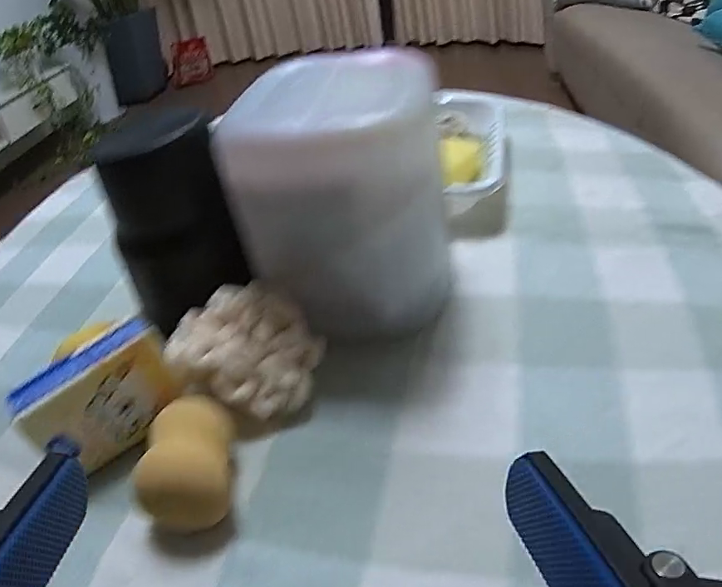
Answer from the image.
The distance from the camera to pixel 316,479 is 19.8 cm.
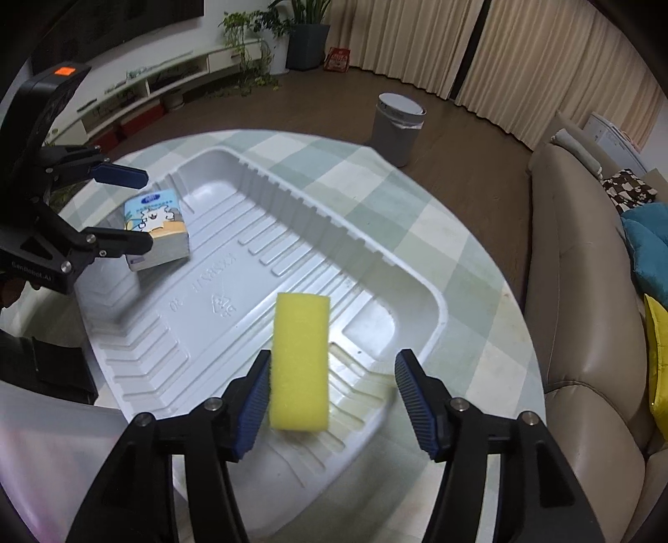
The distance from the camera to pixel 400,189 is 24.8 cm.
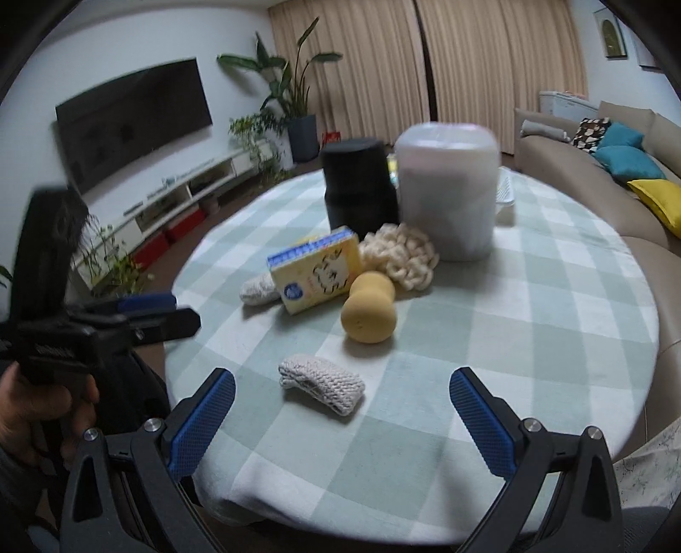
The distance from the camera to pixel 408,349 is 17.8 cm.
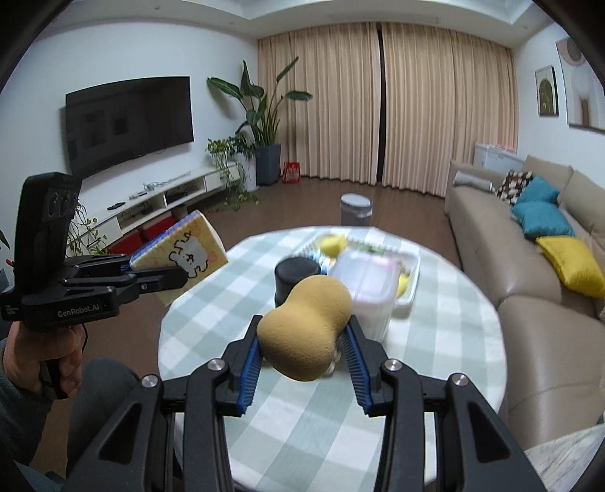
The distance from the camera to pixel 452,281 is 45.9 cm.
